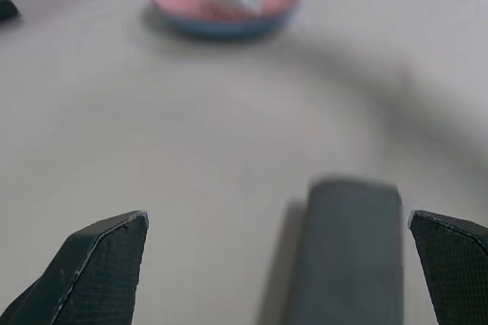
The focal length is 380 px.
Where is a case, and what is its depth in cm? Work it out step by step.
Position in the image: (345, 295)
Endpoints: (285, 299), (402, 299)
Apparent size = 402 - 285 = 117 px
Actual size ~ 5.8 cm
Depth = focal length * actual size / apparent size = 380 * 5.8 / 117 = 18.8 cm
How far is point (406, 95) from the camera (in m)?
0.350
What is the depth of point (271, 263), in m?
0.231
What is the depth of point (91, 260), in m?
0.069
